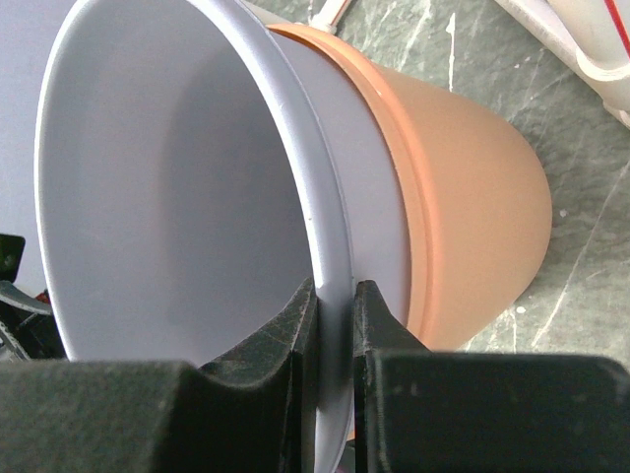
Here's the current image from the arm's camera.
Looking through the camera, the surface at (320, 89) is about 16 cm away.
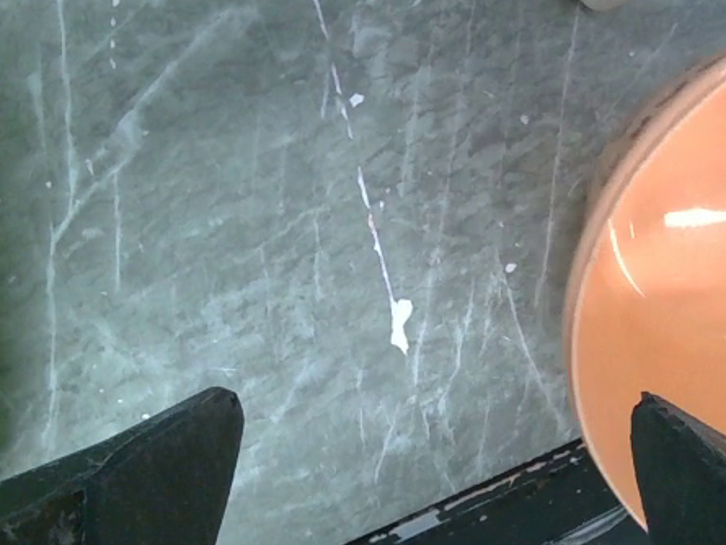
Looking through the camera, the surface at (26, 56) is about 36 cm away.
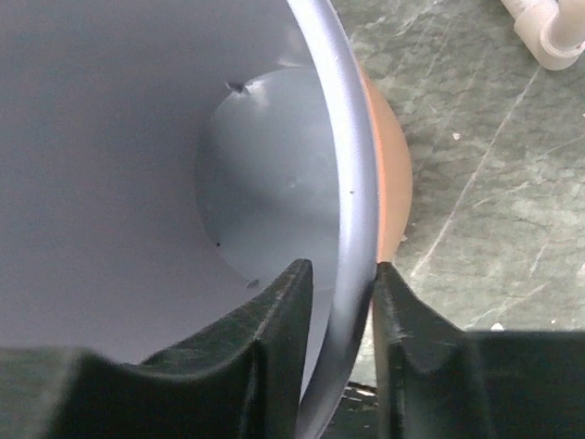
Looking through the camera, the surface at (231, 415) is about 6 cm away.
